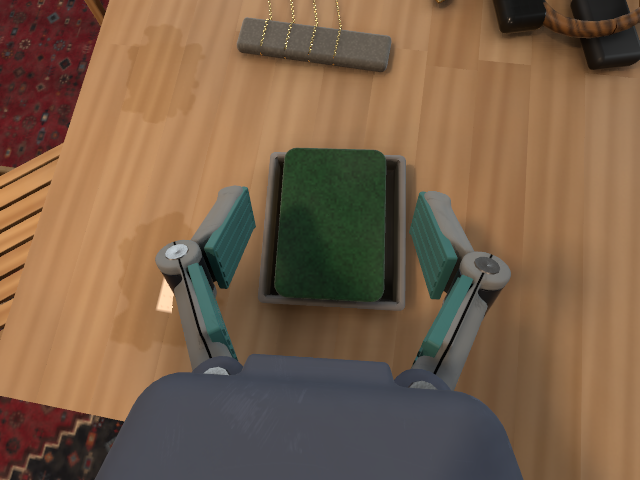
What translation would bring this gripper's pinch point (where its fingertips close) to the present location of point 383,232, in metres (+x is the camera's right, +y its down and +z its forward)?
(0.033, 0.007, 0.032)

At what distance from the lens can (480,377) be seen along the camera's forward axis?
18.6 cm

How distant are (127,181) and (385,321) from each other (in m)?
0.224

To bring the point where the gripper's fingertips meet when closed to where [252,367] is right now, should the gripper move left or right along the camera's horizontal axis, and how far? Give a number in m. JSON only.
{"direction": "left", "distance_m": 0.020}

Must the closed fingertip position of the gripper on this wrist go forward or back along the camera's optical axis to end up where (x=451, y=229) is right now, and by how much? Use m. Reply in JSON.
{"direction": "back", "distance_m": 0.028}

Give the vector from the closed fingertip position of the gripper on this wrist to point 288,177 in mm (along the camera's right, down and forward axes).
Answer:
(-25, -28, 40)

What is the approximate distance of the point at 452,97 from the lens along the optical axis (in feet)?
0.721

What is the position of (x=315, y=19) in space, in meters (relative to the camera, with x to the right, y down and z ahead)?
(-0.004, -0.186, 0.236)

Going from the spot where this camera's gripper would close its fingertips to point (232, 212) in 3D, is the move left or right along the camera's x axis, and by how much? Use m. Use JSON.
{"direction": "left", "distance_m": 0.043}

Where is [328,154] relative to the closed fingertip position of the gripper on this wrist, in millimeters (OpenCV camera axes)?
(0, -43, 42)

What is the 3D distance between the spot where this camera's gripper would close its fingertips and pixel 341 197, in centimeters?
4.0

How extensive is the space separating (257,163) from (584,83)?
0.260m

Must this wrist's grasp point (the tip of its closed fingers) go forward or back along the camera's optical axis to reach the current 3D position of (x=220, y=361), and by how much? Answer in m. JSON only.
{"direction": "back", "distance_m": 0.066}

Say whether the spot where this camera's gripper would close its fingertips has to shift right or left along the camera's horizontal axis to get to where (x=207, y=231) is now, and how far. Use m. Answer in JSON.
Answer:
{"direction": "left", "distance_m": 0.049}

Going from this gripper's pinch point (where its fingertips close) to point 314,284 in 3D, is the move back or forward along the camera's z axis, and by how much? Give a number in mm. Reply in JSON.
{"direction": "forward", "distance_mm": 29}

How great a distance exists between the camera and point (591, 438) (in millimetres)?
177

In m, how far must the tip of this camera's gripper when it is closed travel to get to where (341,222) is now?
0.035

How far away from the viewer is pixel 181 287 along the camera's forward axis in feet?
0.316

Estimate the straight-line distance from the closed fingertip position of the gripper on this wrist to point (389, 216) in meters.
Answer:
0.080

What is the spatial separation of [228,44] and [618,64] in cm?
30.4
